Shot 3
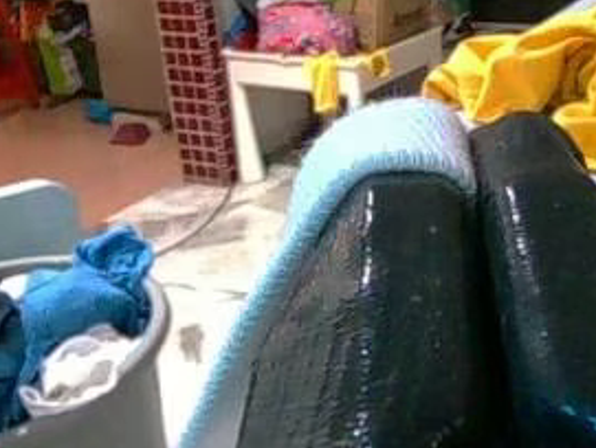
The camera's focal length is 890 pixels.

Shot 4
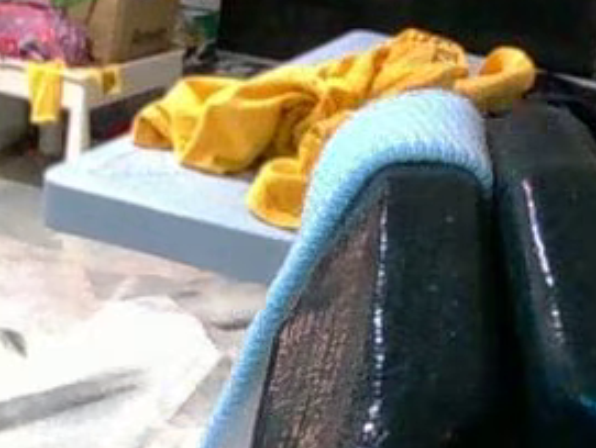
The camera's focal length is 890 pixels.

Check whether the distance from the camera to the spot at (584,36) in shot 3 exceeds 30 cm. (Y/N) Y.
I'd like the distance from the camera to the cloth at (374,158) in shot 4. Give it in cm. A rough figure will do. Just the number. 8
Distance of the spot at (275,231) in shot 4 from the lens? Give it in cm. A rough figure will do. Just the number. 72
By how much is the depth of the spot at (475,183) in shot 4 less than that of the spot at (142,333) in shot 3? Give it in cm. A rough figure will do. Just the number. 84
